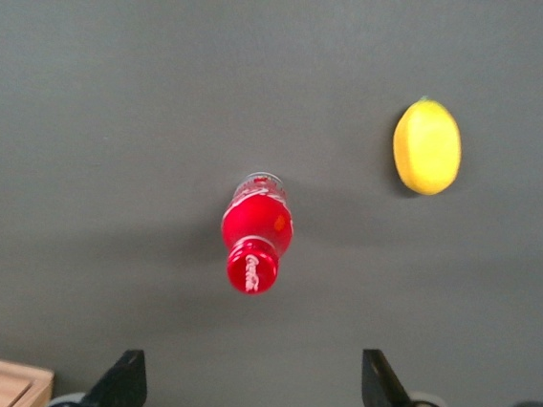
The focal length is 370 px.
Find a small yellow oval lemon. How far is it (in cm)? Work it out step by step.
Location: (426, 136)
Opposite edges: (426, 99), (426, 194)
Size in pixels = 194 - 99 = 95 px
Real size ≈ 8.3 cm
Distance from the camera = focal length · real size / size in pixels = 370 · 8.3 / 95 = 32.3 cm
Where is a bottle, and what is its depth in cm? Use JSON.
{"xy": [256, 220], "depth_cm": 21.8}
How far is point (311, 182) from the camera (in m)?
0.363
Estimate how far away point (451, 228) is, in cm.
38.0
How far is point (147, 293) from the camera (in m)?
0.393
